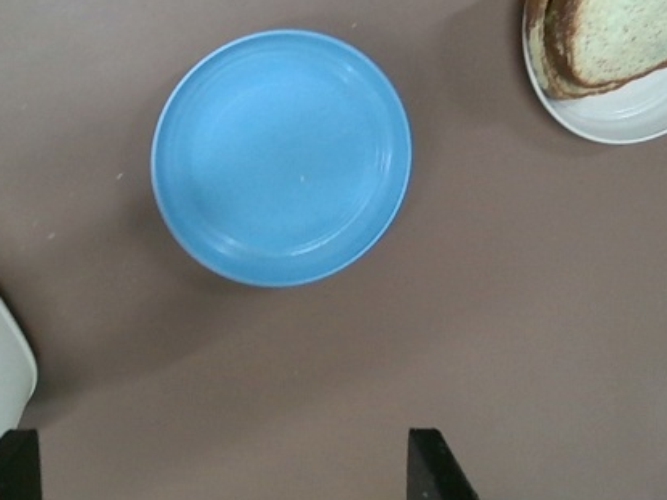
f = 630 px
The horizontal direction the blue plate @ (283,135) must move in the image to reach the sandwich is right.
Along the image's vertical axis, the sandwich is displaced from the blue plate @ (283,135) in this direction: up.
